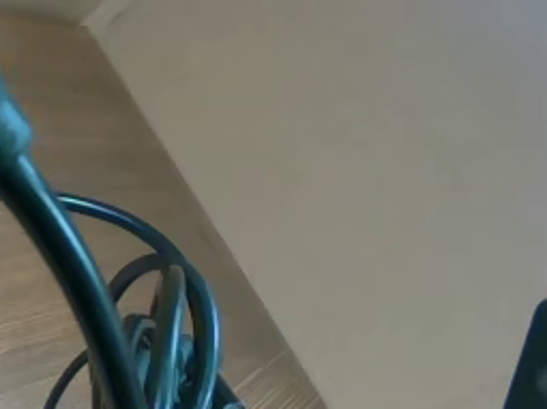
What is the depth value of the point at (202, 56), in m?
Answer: 0.894 metres or so.
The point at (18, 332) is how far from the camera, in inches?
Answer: Depth: 20.6 inches.
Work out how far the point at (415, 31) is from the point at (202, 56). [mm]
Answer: About 253 millimetres apart.
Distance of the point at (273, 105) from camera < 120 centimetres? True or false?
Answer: true
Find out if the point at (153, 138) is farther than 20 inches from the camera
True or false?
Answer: true
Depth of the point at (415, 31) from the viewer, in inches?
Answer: Roughly 31.5 inches.
